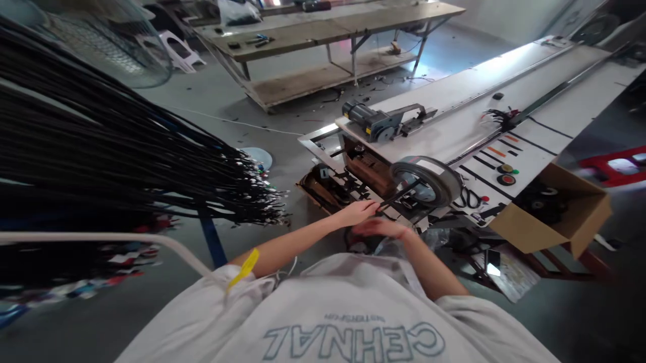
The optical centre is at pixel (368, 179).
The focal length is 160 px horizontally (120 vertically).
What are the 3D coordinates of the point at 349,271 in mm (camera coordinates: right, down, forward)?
(-46, 295, 386)

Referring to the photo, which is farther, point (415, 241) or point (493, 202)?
point (493, 202)

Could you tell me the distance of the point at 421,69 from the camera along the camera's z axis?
2370 mm

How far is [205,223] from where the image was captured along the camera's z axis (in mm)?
755

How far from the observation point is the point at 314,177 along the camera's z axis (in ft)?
3.50

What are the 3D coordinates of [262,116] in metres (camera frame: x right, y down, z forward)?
(-1.258, -0.983, 1.877)

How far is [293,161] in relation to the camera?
152.8cm

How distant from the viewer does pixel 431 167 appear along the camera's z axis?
0.41m

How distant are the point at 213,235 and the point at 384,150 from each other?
0.96 meters

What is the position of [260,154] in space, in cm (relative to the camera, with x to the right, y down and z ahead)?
(-105.4, -32.6, 154.2)

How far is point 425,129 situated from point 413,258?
26.41 inches

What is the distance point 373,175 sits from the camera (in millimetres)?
843

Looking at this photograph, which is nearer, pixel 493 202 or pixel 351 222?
pixel 351 222

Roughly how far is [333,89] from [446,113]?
6.422 ft

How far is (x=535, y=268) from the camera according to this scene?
1025mm

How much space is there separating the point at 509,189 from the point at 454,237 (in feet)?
2.89

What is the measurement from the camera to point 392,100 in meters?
0.90

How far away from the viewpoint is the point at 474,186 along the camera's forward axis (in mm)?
606

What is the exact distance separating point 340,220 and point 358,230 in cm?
12.8

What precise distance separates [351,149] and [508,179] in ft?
2.38
